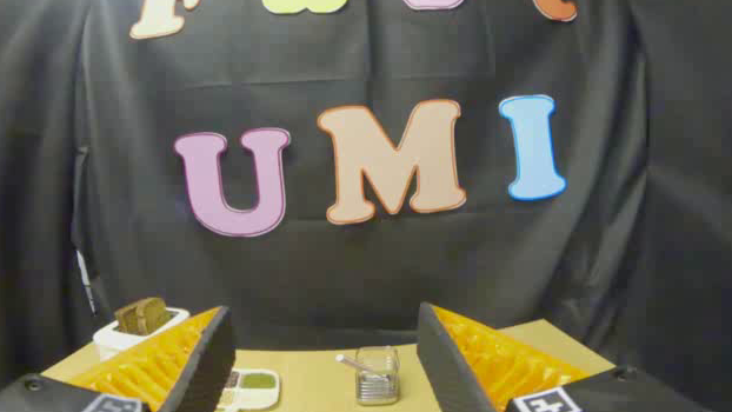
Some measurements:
what depth is the surface at (179, 38) at
Use a full sentence. The z-distance from the camera to the surface at (179, 38) is 840 mm.
Estimate how far from the lens the surface at (138, 20) is. Use a full sentence. The estimated depth of the surface at (138, 20) from the camera is 816 mm.
Say whether the surface at (400, 294) is located less than 660 mm from the camera that shot this. Yes or no? No.
